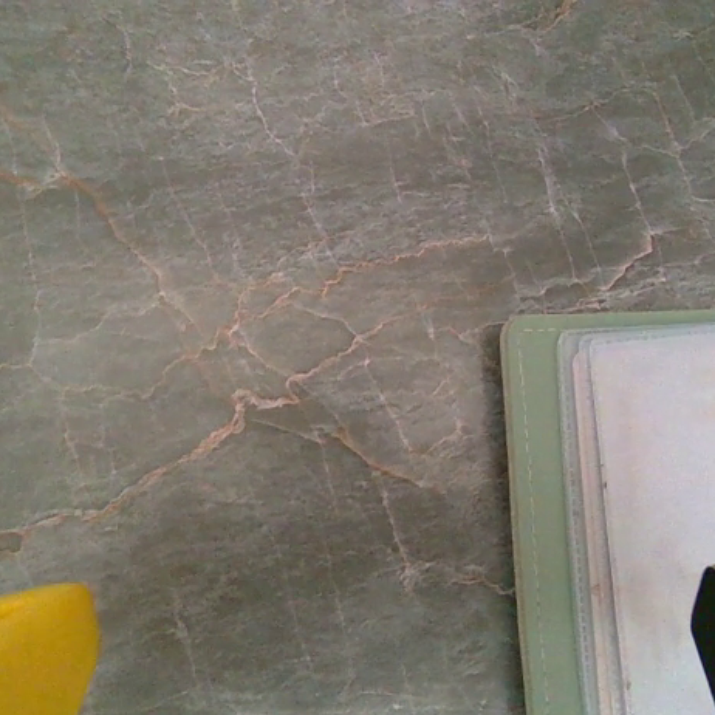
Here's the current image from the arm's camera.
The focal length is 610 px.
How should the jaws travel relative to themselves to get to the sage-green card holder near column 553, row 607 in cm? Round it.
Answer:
4 centimetres to the right; 4 centimetres down; 3 centimetres forward
